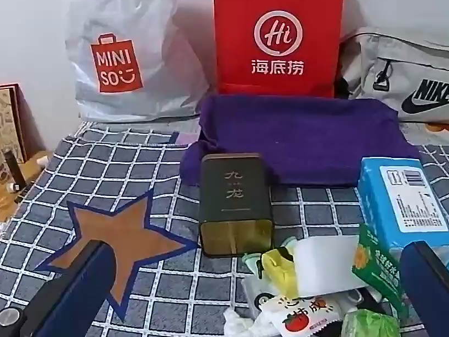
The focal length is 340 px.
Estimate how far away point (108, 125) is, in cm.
59.0
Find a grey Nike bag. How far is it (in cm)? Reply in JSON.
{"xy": [428, 75], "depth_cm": 59.8}
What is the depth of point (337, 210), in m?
0.442
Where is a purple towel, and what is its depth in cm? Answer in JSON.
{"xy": [308, 140], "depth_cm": 57.5}
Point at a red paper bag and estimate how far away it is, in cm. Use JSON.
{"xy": [278, 16], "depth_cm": 56.0}
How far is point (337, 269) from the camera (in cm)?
26.7
